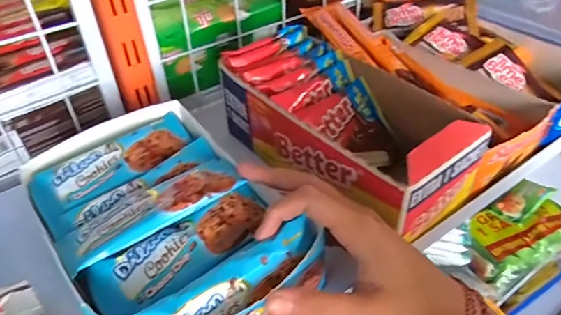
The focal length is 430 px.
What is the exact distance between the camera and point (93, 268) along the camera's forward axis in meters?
0.26

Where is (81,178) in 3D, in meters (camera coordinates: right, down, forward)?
(-0.151, 0.016, 0.326)

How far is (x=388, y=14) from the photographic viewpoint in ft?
1.77

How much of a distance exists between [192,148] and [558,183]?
3.301ft

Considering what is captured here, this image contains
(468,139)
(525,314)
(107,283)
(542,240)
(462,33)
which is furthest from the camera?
(525,314)

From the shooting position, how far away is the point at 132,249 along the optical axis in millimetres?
269

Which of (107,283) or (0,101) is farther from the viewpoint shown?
(0,101)

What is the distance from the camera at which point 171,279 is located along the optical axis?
261mm

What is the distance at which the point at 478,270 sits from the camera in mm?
749

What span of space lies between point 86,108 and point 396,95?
31.1 centimetres

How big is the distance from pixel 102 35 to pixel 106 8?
1.34 inches

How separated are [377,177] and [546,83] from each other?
329mm

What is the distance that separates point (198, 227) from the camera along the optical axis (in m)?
0.28

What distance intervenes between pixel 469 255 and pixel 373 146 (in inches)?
18.40

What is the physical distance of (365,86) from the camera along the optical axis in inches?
16.07

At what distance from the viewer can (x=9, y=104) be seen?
39.3cm

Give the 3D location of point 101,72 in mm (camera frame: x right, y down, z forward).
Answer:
(-176, -84, 420)

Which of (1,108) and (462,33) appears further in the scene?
(462,33)

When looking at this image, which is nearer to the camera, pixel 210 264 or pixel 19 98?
pixel 210 264

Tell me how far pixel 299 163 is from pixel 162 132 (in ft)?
0.39

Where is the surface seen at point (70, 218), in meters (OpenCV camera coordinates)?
(-0.147, 0.043, 0.299)

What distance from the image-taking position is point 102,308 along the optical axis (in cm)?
25.6

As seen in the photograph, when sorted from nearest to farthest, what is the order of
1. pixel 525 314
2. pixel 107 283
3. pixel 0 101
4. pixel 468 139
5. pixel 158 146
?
pixel 107 283 → pixel 468 139 → pixel 158 146 → pixel 0 101 → pixel 525 314
